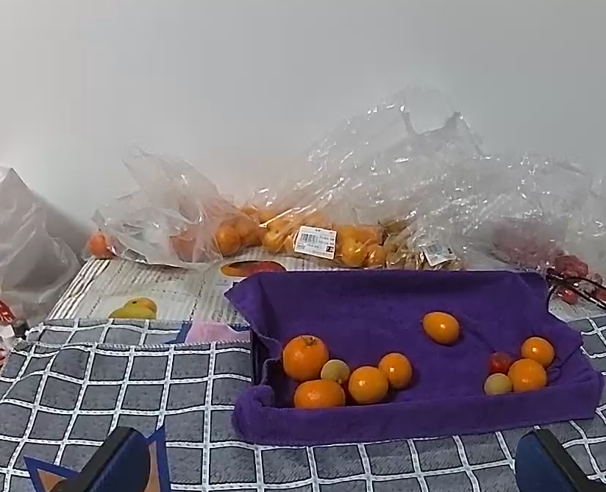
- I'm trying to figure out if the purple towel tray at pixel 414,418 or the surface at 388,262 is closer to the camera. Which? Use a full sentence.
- Of the surface at 388,262 and the purple towel tray at pixel 414,418, the one nearer the lens is the purple towel tray at pixel 414,418.
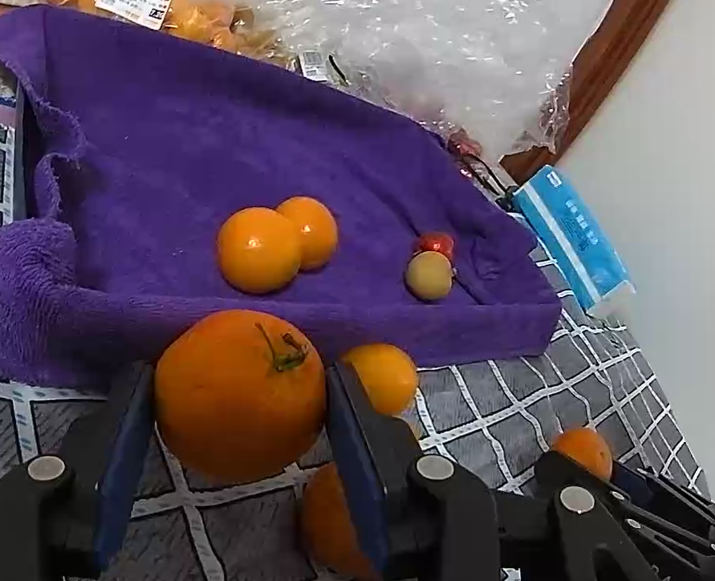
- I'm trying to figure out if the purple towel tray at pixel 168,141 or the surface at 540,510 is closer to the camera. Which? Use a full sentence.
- Of the surface at 540,510 and the purple towel tray at pixel 168,141, the one nearer the lens is the surface at 540,510.
